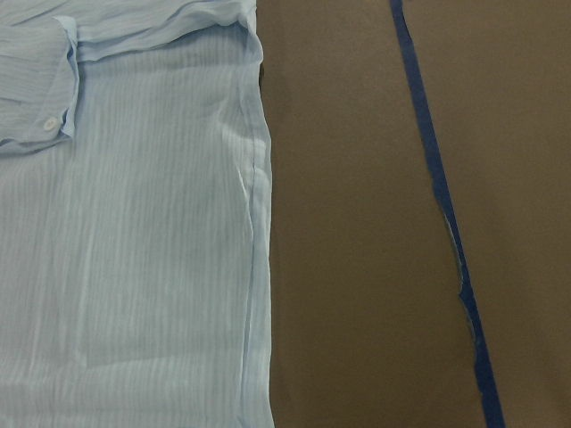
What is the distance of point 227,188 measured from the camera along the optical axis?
0.952 ft

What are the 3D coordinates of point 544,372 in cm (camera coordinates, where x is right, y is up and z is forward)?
(14.6, -9.0, 23.3)

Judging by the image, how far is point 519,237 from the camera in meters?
0.253

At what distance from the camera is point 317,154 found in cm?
28.8

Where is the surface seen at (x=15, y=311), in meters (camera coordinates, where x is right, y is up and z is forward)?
(-0.193, -0.070, 0.292)

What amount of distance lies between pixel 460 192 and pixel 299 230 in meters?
0.107

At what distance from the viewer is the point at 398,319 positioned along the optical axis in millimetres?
252

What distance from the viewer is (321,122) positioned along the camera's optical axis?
0.962 feet

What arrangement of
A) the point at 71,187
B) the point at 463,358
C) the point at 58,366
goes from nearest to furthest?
1. the point at 463,358
2. the point at 58,366
3. the point at 71,187

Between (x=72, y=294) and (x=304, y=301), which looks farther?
(x=72, y=294)

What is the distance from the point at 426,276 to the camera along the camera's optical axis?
25.6 cm

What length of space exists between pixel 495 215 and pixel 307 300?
0.426ft

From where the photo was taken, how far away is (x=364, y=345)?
25.2cm

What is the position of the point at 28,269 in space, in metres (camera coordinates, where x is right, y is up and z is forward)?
(-0.188, -0.042, 0.299)

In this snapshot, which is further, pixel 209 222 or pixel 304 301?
pixel 209 222

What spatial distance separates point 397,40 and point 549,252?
6.95 inches

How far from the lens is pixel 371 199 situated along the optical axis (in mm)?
274

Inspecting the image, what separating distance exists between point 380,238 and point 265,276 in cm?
7.9

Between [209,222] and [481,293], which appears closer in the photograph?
[481,293]

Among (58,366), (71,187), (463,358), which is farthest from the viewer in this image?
(71,187)

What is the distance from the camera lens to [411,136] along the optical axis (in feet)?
0.920

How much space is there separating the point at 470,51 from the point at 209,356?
0.895 feet

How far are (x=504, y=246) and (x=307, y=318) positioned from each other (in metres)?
0.129
